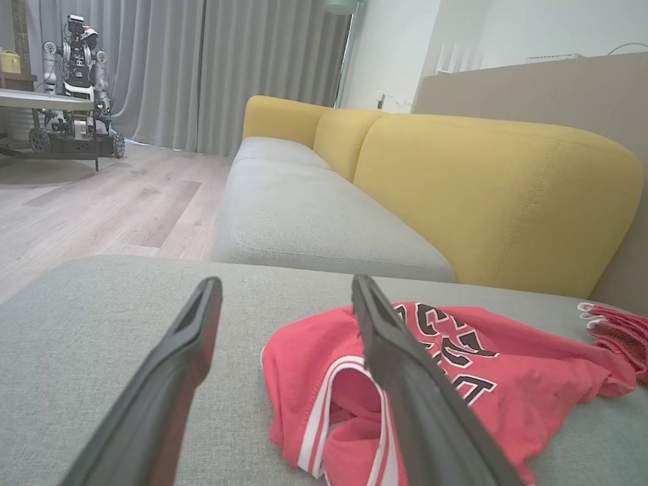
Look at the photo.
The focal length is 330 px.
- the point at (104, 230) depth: 1.30 m
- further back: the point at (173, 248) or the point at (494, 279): The point at (173, 248)
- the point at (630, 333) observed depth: 0.44 m
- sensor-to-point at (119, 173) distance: 2.12 m
